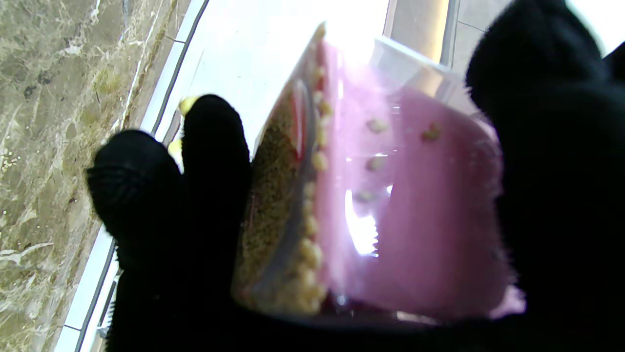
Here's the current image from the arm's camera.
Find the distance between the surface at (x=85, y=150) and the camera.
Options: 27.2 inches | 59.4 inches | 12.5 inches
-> 12.5 inches
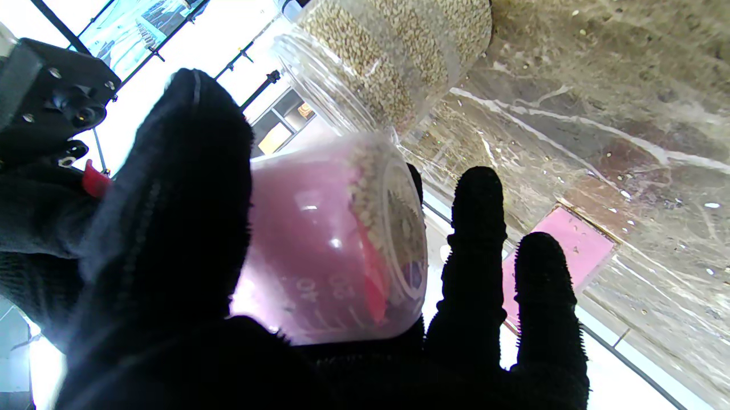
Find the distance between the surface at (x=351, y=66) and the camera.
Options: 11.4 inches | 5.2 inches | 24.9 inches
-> 5.2 inches
